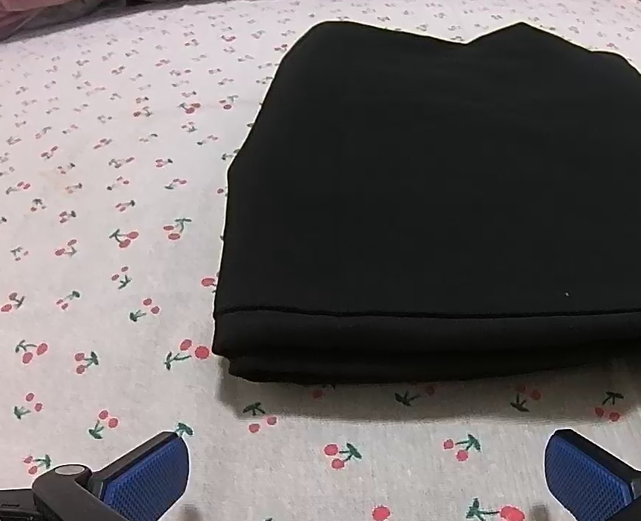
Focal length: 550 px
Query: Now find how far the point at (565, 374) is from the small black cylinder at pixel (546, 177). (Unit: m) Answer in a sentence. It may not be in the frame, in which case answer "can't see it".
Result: can't see it
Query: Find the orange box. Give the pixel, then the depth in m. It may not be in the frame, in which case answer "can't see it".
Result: can't see it
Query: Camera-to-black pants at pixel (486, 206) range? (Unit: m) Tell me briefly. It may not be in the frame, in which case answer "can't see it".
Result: 0.209 m from the camera.
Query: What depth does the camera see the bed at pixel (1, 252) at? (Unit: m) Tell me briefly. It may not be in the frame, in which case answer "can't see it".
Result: Estimated at 0.270 m.
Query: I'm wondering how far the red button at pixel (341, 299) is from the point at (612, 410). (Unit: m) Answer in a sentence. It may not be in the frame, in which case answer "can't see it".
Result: can't see it
